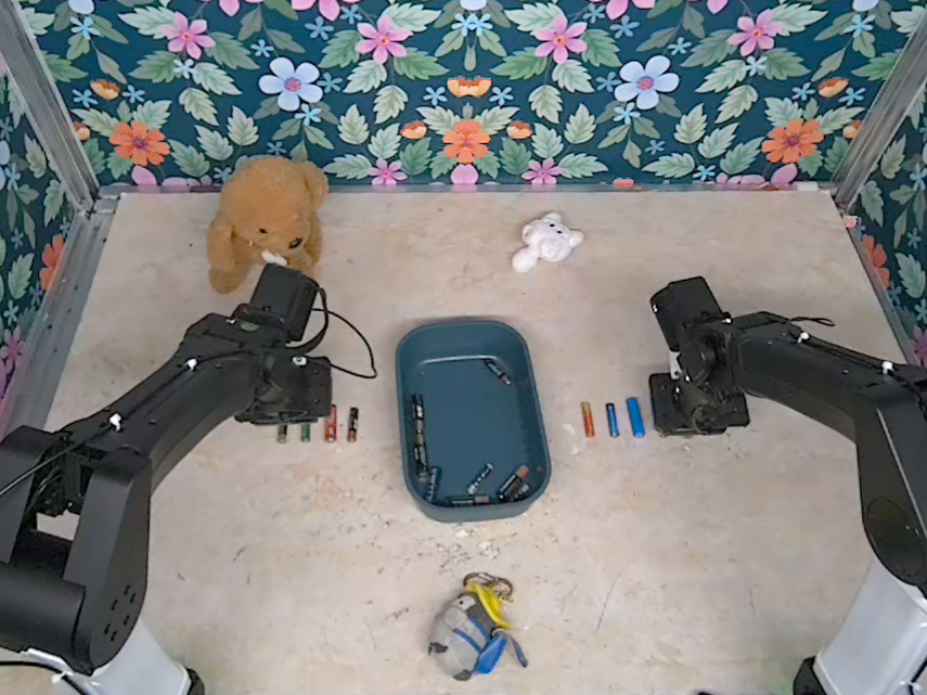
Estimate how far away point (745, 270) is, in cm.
114.1
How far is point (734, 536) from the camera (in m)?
0.894
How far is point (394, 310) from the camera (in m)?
1.100
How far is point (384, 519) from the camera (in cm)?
90.4
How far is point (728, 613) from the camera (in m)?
0.845
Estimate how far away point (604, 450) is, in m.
0.959
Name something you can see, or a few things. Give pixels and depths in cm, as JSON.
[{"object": "teal plastic storage box", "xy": [474, 422], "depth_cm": 97.5}, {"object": "small white plush bunny", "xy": [545, 237], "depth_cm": 113.1}]
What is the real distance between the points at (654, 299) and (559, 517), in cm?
27.3
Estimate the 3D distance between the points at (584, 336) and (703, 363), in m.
0.335
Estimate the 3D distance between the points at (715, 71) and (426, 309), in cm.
52.4
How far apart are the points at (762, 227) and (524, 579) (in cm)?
66.0
